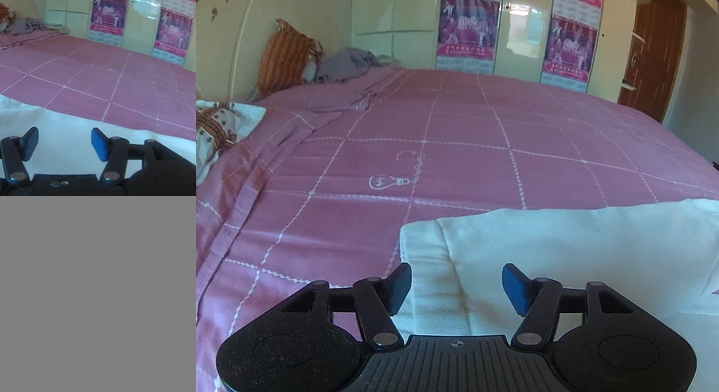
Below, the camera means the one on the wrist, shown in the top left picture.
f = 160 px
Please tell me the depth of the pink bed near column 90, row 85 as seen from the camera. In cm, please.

52.4 cm

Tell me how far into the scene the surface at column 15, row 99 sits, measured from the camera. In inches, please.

15.5 in

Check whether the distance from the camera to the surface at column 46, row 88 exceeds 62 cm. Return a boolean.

false

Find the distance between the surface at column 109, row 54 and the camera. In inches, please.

37.6 in

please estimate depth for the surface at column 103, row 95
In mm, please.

483 mm

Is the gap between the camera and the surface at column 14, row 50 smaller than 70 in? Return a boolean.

true

